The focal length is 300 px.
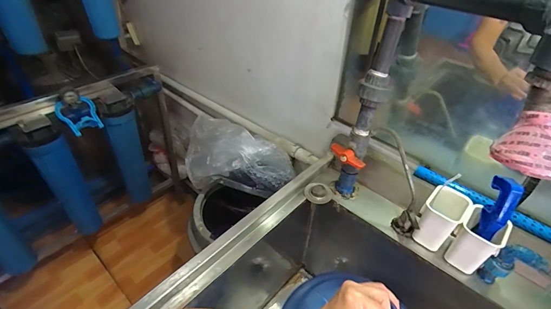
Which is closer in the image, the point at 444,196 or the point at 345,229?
the point at 444,196

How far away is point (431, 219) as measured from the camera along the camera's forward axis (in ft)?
2.035

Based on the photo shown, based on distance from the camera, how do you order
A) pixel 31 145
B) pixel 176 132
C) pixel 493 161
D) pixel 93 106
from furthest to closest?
pixel 176 132, pixel 93 106, pixel 31 145, pixel 493 161

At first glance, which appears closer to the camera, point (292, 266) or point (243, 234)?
point (243, 234)

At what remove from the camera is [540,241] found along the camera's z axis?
60.7 centimetres

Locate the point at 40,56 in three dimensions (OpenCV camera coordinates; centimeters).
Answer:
(-100.3, -41.8, 130.0)

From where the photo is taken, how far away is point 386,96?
633mm

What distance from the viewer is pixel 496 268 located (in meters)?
0.581

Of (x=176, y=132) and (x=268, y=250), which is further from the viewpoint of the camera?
(x=176, y=132)

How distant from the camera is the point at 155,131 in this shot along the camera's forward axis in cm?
162.8

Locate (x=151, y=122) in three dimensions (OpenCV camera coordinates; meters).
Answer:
(-0.651, -0.169, 1.594)

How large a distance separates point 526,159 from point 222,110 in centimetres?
114.6

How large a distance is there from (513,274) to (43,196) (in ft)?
6.752

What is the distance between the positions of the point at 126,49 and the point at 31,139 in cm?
65.6

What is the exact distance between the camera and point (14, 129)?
0.945 m

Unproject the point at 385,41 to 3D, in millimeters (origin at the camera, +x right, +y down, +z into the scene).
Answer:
(221, -227, 610)

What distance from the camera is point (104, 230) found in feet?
5.632

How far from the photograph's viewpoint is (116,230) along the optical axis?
5.662 feet

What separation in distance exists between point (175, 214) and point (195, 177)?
0.906m

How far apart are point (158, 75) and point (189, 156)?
1.515ft

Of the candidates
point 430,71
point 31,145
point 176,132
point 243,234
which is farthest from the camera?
point 176,132

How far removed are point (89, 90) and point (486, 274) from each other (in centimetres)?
129.3

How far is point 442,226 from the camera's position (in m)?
0.610
